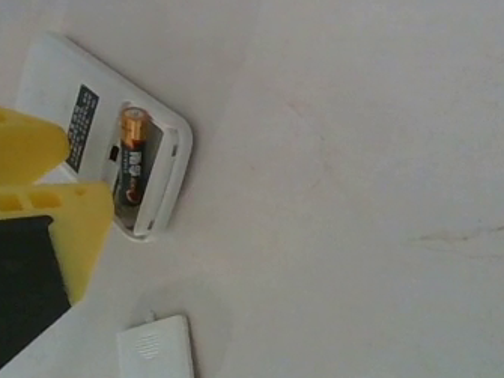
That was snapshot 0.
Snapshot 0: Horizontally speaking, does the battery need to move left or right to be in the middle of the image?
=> right
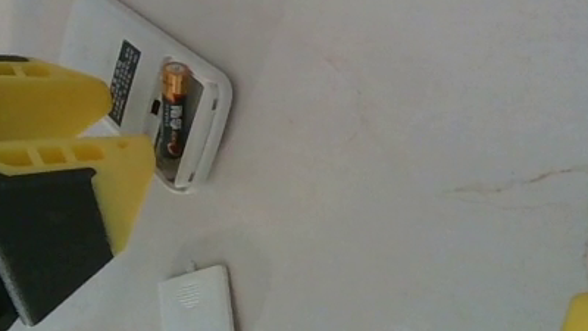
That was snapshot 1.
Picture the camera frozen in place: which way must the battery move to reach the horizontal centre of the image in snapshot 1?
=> right
